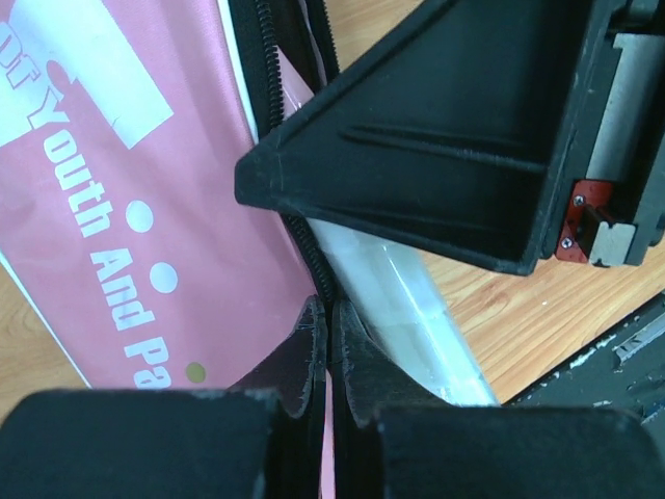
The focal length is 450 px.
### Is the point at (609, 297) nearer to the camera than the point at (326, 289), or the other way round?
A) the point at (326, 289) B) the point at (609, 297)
A

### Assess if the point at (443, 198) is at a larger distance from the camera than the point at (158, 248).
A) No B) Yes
A

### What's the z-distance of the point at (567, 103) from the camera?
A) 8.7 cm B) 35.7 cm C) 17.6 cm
A

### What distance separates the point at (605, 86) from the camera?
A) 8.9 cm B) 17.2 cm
A

